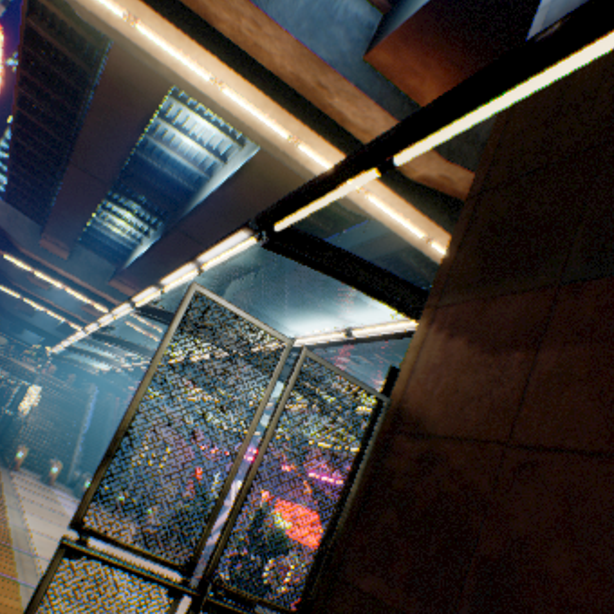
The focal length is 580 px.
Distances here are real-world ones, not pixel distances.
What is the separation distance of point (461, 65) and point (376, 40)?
2085mm

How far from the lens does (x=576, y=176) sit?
585 cm

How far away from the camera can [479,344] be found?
5.65m

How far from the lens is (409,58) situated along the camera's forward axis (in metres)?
14.1

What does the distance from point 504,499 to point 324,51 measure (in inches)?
473

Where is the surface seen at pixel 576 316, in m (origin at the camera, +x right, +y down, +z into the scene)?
(2.13, 0.10, 4.91)

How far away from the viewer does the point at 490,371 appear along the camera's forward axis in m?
5.34

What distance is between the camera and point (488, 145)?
24.5 feet

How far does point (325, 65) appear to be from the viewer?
14.0 m

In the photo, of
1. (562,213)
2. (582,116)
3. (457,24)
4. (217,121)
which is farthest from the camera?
(217,121)

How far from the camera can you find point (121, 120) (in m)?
21.0

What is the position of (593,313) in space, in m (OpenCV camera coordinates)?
(2.20, 0.07, 4.80)

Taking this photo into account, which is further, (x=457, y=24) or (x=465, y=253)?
(x=457, y=24)

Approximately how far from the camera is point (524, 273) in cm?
569

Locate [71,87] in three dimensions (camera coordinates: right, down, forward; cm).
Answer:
(-947, -873, 2281)

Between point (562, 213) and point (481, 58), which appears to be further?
point (481, 58)

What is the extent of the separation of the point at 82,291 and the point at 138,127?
24339mm

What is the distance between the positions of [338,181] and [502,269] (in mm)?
1835

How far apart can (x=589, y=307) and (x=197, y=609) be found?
13.1ft

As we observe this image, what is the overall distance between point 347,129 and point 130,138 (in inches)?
398

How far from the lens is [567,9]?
25.1ft

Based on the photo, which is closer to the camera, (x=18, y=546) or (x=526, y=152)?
(x=526, y=152)

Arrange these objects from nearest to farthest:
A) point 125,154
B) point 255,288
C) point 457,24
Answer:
1. point 457,24
2. point 125,154
3. point 255,288
